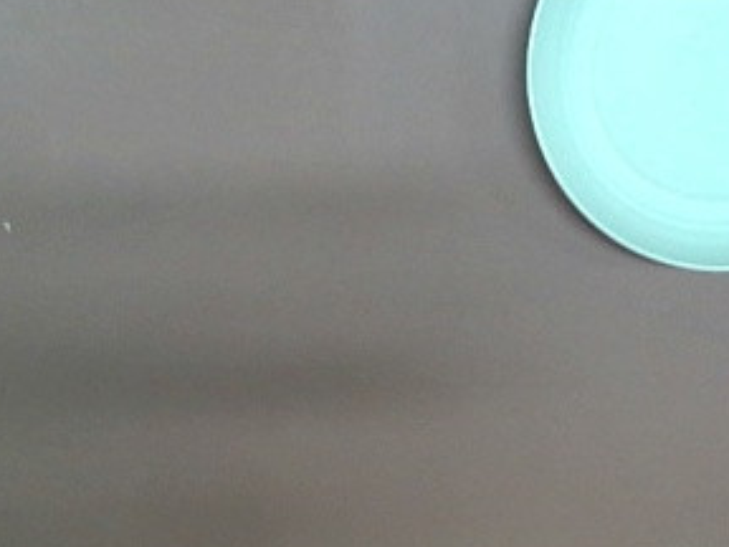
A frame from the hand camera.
The spot at 6,482 further away than the spot at 717,343?
Answer: yes
In three-dimensional space, how far apart are the spot at 722,487 and the spot at 327,441? No need to be exact. Tell me briefly.
Answer: Looks like 25 centimetres.
Say how far the spot at 717,343 is from the spot at 639,322. No need to be exact. Tell me briefly.
Answer: 5 centimetres
For this image, determine the depth of the spot at 327,441. No need to be exact. Tell me briefly.
Answer: 63 centimetres, roughly.
